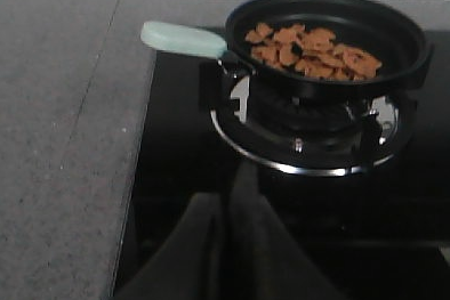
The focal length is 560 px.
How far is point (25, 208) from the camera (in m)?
0.413
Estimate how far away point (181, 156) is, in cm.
46.1
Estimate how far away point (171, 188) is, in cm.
43.0
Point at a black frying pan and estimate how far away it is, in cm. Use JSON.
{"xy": [367, 24], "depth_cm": 50.7}
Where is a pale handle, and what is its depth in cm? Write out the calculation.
Location: (161, 35)
Edges: (141, 32), (226, 47)
Span in the image = sqrt((226 - 141)**2 + (47 - 32)**2) = 86 px
True span ~ 6.3 cm
Distance = focal length * true span / span in the image = 560 * 6.3 / 86 = 41.0 cm
